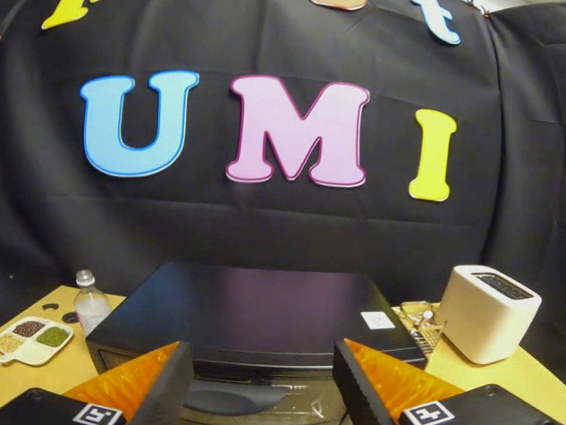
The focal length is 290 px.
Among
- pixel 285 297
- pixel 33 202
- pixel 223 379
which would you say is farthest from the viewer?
pixel 33 202

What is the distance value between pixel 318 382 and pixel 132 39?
3.007 feet

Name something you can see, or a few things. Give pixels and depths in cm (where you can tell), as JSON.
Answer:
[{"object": "divided snack dish", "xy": [32, 338], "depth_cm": 35.5}, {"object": "white pop-up toaster", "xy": [488, 311], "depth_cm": 40.0}, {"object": "door handle", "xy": [232, 398]}, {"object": "clear water bottle", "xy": [91, 306]}, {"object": "toaster oven", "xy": [254, 331], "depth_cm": 25.9}]

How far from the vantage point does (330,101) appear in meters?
0.707

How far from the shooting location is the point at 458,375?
37.5cm

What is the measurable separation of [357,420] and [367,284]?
0.311 metres

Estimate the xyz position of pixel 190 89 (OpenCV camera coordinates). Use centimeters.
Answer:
(-22.4, -35.7, 65.1)

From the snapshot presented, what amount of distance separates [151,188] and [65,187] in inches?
9.77

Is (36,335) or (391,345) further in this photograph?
(36,335)

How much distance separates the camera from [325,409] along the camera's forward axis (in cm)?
22.6

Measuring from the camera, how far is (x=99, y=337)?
0.691 ft

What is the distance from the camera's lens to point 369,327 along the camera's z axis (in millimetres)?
274

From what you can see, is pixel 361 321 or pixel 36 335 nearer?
pixel 361 321

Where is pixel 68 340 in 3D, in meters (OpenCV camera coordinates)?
(-0.400, 0.272, 0.388)

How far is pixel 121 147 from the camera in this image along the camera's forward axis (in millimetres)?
642

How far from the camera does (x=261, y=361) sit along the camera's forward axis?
0.215m

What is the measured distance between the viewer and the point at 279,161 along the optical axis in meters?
0.717

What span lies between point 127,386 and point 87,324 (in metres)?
0.363
